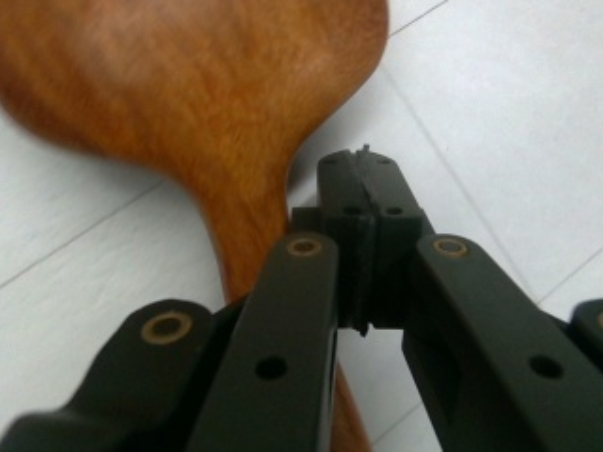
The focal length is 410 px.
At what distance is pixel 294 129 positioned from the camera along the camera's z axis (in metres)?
0.094

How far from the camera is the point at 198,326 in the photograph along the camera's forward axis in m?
0.065

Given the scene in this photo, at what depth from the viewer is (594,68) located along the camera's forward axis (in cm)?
12.5

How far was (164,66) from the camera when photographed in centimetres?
9.2

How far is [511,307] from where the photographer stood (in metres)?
0.062

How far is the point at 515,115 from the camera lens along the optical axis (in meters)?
0.121

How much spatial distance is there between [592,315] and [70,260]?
0.114 m

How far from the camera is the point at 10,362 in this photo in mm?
104

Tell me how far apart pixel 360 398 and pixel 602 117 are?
0.116 m

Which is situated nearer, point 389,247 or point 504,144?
point 389,247

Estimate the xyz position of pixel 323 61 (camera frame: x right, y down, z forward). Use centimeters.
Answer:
(0.5, -3.9, 9.6)

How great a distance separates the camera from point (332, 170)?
0.331 ft

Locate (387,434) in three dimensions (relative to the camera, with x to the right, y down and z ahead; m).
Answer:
(0.024, 0.059, 0.114)

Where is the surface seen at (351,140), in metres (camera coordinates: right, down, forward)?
(0.014, -0.024, 0.116)

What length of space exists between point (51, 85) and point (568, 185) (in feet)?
0.462

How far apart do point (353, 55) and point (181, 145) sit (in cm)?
4.5

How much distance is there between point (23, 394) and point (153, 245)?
0.048 m

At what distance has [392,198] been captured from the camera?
0.290ft

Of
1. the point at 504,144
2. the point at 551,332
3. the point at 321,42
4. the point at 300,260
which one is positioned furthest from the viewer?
the point at 504,144

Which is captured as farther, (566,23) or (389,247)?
(566,23)

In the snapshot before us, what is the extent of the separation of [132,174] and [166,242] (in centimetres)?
2.0

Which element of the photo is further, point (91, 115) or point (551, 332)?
point (91, 115)

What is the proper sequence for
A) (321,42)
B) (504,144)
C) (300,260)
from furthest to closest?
(504,144), (321,42), (300,260)
